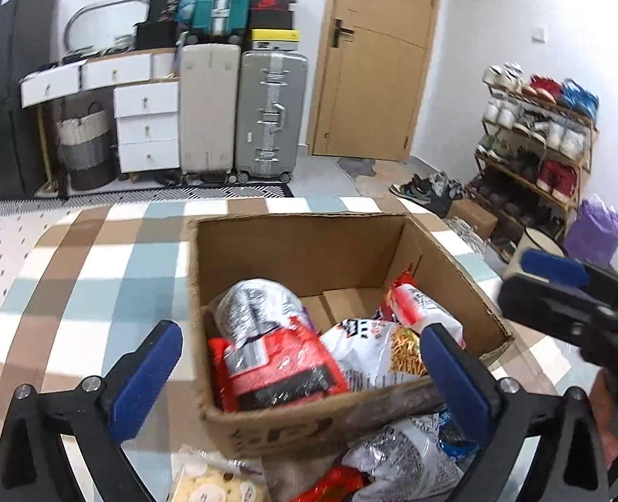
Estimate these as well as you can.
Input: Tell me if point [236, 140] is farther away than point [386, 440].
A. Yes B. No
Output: A
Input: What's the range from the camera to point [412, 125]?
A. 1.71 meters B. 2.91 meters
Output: B
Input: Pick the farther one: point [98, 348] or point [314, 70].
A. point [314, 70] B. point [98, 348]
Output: A
